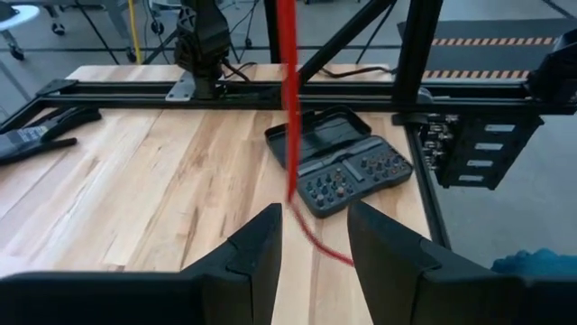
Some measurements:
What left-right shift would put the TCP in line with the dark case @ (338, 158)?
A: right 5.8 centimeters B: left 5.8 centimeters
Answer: A
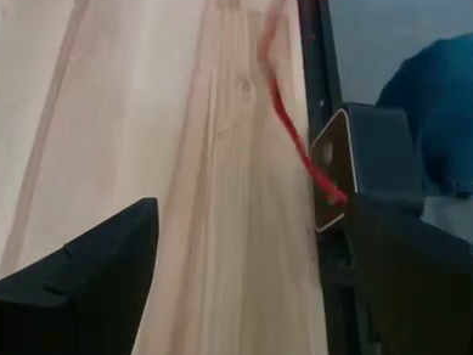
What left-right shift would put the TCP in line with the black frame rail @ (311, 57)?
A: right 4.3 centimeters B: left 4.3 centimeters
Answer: A
